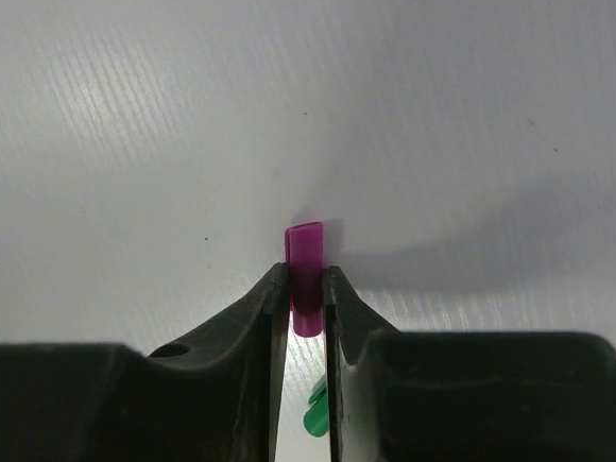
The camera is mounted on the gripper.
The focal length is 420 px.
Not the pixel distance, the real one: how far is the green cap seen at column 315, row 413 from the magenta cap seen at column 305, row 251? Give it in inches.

2.6 inches

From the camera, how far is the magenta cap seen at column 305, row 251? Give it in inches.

5.6 inches

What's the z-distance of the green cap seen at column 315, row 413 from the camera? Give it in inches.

6.4 inches

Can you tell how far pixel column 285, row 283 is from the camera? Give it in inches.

5.2 inches

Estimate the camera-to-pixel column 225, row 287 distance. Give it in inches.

6.3 inches

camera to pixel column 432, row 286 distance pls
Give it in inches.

5.7 inches

